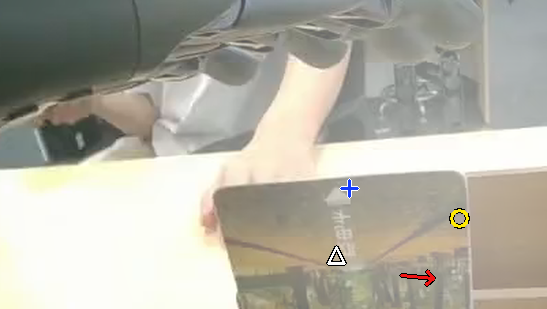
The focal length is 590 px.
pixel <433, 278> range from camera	0.12 meters
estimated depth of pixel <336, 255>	0.12 meters
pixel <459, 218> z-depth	0.11 meters
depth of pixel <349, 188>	0.11 meters
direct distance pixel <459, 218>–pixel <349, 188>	0.02 meters
